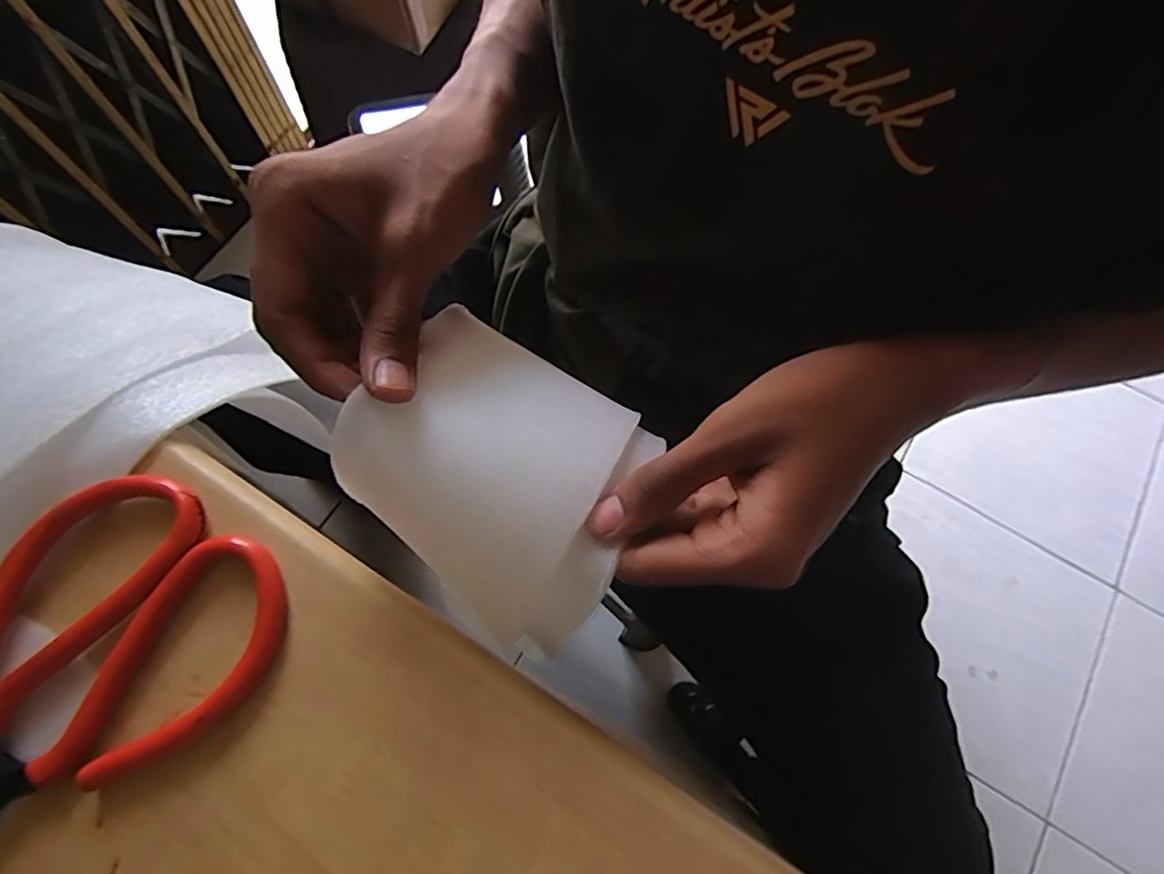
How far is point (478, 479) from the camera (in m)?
0.201
